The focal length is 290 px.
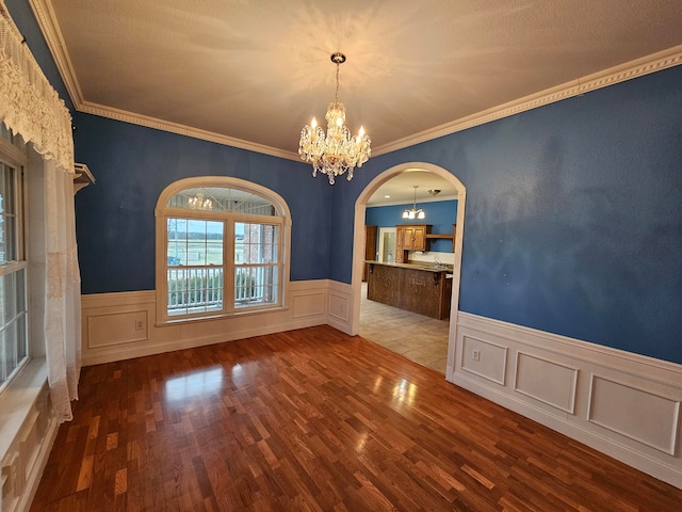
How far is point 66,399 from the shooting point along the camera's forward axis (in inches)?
79.7

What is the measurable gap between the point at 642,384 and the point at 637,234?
1.10 metres

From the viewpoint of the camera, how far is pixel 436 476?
6.40ft

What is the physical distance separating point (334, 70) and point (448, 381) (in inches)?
131

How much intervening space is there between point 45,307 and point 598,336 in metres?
4.05

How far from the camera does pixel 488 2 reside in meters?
1.64

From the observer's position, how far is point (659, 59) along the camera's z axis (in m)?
2.02

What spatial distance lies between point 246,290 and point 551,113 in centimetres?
430

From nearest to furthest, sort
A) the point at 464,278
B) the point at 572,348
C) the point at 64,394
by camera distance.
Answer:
the point at 64,394, the point at 572,348, the point at 464,278

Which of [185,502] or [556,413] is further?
[556,413]

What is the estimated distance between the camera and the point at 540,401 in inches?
103

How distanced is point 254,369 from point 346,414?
1.33 meters

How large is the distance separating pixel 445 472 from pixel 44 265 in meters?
3.20

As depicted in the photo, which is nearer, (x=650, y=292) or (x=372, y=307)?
(x=650, y=292)

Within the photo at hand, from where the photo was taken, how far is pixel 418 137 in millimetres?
3650

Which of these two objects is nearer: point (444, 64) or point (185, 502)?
point (185, 502)

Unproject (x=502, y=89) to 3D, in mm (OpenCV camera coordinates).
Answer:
(1414, -1461, 2541)

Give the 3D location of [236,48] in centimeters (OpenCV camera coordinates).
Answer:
(-76, -150, 211)

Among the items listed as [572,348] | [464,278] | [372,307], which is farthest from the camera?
[372,307]

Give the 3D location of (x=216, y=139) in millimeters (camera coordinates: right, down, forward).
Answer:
(-1686, -1585, 3939)

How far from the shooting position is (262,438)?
2.24m

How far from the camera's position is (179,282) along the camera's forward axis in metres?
3.97

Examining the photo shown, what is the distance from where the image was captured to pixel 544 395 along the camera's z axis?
260 cm
